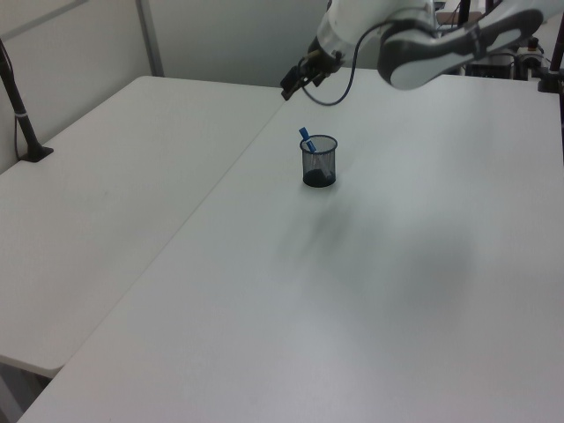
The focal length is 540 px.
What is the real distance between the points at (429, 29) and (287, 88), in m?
0.297
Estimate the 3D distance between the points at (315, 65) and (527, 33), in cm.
37.2
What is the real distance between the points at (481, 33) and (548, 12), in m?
0.103
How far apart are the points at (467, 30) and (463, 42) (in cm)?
2.0
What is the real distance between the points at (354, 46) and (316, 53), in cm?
8.4
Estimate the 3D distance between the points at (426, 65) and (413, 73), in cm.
2.4
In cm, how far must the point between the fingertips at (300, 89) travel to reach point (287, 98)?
5.0
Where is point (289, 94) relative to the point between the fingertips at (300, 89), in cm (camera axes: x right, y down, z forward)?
-2.3, 2.1, -4.3
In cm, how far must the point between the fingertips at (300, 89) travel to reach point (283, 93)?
5.5
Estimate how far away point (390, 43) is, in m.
0.893
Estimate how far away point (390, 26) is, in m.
0.908
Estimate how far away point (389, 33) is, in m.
0.907
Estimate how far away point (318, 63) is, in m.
1.022
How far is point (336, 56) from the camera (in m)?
0.986
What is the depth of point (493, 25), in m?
0.824
